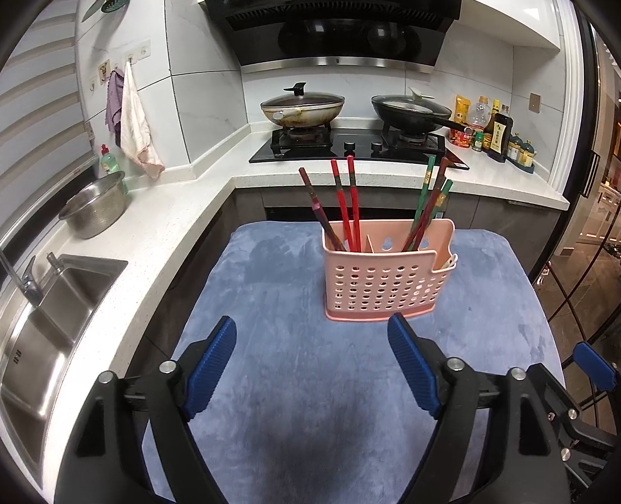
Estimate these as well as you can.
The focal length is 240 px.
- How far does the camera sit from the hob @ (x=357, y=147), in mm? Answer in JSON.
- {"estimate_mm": 792}
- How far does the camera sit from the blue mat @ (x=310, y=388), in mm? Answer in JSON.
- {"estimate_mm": 286}
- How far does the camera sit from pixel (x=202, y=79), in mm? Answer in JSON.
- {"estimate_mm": 620}
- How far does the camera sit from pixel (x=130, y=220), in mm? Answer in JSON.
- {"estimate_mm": 542}
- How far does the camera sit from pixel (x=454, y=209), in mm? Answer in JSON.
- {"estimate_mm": 679}
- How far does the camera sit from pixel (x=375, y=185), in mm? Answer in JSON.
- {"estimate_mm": 649}
